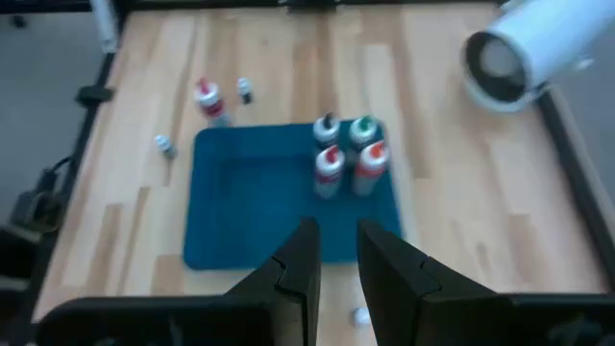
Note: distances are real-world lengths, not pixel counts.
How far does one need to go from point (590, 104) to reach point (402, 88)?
31.7 cm

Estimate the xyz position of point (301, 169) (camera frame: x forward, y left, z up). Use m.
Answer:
(0.466, 0.010, 0.007)

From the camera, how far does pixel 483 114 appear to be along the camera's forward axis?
0.503 metres

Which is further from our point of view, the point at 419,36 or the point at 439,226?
the point at 419,36

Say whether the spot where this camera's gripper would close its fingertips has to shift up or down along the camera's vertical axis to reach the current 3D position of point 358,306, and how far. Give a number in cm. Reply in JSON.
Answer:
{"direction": "down", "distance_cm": 14.6}

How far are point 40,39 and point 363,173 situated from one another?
1.966 m

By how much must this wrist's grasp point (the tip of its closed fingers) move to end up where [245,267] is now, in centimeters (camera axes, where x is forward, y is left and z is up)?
(29.1, 9.1, -10.1)

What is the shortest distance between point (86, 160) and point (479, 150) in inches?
23.88

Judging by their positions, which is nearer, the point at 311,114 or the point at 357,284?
the point at 357,284

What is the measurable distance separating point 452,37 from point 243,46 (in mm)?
388

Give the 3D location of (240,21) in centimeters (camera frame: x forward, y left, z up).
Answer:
(60.2, 13.1, 29.6)

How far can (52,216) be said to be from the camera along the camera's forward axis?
420 mm

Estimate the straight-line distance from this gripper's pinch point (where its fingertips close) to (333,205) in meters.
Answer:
0.336

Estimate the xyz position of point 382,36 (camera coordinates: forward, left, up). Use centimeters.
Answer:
(58.0, -14.0, 25.9)

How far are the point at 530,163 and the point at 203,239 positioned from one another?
0.487 meters

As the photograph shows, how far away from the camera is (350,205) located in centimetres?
44.3

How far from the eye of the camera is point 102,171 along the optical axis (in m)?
0.470

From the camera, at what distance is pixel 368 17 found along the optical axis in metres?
0.601

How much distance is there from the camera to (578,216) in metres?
0.430

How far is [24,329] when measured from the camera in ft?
1.241

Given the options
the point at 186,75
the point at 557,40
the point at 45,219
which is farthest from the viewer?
the point at 186,75

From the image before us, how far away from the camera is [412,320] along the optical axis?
62 millimetres

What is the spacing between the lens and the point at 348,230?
0.428 meters

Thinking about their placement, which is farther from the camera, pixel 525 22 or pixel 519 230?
pixel 519 230

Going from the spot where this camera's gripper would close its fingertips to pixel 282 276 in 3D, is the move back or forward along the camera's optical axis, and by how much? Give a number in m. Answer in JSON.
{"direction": "back", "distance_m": 0.044}

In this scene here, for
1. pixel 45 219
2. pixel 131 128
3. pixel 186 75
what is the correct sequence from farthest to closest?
pixel 186 75 > pixel 131 128 > pixel 45 219

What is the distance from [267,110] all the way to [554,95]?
0.462 m
